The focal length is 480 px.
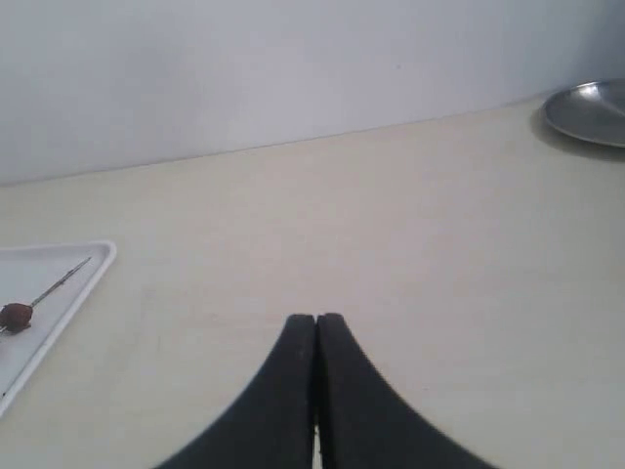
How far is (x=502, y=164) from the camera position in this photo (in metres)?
0.533

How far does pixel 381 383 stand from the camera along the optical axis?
3.33 inches

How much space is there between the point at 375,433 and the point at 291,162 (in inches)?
22.31

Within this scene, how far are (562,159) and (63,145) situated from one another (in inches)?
25.46

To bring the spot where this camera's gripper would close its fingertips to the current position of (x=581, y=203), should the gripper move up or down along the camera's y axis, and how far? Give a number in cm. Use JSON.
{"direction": "up", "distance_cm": 4.4}

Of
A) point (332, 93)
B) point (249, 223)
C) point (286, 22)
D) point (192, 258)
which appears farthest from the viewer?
point (332, 93)

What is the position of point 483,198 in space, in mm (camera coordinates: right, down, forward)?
(172, -16, 482)

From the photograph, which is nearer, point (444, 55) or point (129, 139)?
point (444, 55)

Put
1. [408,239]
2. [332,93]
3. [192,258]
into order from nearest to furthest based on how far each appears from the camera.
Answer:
[408,239] < [192,258] < [332,93]

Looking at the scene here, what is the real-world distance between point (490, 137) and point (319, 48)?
240 millimetres

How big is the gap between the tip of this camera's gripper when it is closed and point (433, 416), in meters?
0.209

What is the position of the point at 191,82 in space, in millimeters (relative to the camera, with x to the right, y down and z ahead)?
(-157, -176, 639)

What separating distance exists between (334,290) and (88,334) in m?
0.210

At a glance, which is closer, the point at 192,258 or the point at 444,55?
the point at 192,258

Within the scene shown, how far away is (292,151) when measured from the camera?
0.654 m

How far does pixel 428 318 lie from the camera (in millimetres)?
361

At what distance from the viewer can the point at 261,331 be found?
37.8cm

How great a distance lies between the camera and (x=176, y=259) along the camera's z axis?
1.581ft

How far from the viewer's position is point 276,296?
409 millimetres

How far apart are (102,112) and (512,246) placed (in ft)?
1.801

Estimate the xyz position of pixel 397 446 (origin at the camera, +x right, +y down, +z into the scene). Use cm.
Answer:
(1.2, 3.1, 6.5)

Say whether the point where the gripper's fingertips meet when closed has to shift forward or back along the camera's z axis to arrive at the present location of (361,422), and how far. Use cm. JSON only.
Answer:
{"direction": "back", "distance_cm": 4.8}

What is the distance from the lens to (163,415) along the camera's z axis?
1.074ft

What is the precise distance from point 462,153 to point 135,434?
1.452 ft

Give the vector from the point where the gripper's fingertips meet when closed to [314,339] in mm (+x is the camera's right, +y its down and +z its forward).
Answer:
(-1, -8, -19)

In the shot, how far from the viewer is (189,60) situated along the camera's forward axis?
0.623 metres

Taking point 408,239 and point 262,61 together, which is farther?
point 262,61
